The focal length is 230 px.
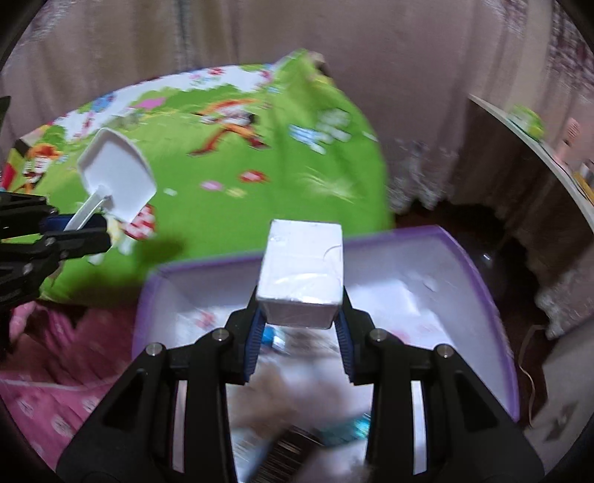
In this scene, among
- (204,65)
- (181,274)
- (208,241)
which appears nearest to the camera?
(181,274)

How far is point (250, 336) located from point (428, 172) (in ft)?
3.256

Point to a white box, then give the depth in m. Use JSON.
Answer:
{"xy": [303, 271], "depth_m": 0.090}

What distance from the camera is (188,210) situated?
9.01 inches

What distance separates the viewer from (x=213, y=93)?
48.5cm

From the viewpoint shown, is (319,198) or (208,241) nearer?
(208,241)

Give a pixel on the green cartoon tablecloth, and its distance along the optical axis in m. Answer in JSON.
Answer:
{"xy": [230, 156], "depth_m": 0.298}

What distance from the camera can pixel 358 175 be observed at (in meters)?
0.263

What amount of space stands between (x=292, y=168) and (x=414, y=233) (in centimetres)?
15.9

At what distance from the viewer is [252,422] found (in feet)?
0.470

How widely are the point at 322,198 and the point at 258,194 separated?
0.230ft

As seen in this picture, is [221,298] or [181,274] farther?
[221,298]

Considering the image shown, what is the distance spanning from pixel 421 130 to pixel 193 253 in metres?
0.803

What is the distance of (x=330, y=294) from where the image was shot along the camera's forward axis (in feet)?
0.275

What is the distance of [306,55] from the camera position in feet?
1.176

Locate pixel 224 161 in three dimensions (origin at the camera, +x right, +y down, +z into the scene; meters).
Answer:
(-0.104, -0.096, 0.290)

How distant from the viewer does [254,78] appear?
521 millimetres

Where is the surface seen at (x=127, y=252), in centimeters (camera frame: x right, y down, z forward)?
(-18.2, 2.2, 19.0)

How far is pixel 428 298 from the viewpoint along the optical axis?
259mm

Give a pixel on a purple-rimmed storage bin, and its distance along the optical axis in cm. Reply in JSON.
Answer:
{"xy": [460, 294], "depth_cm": 20.5}
